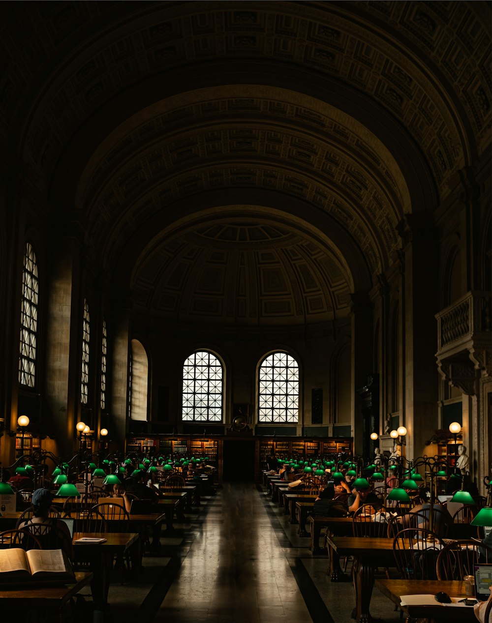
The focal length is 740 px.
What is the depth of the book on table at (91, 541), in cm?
849.2
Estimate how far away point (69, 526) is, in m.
7.727
